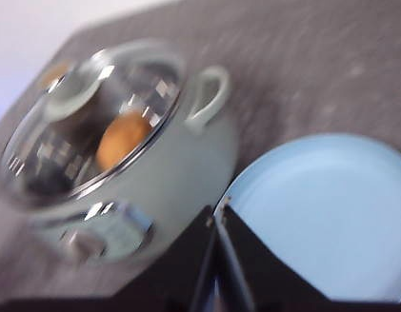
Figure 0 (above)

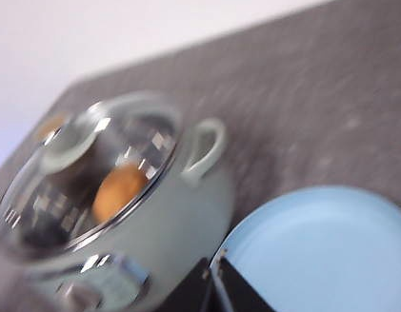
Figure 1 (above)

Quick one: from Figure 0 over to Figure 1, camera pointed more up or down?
Up.
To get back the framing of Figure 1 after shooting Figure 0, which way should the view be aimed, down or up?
Up.
